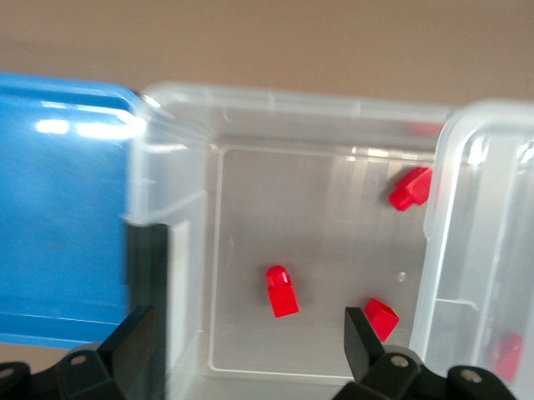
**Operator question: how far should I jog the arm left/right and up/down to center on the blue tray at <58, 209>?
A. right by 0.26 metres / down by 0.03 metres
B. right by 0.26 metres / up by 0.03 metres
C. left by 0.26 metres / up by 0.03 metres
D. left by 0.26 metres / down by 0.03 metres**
C.

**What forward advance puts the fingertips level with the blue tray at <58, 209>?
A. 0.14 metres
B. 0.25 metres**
B.

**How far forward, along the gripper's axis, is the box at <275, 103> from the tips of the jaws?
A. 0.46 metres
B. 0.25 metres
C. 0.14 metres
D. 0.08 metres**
D.

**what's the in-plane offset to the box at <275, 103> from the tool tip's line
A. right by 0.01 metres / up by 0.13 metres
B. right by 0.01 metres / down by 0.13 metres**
A.

